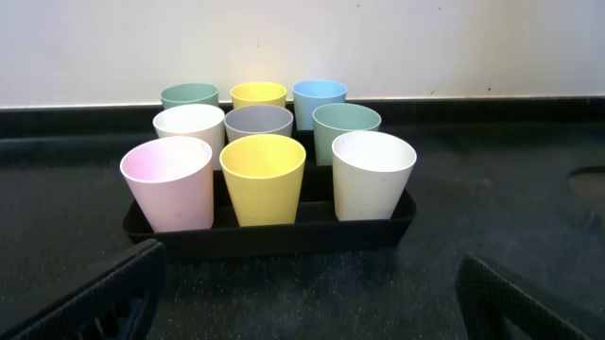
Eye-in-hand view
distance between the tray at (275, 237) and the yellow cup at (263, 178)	6cm
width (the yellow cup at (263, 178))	6cm
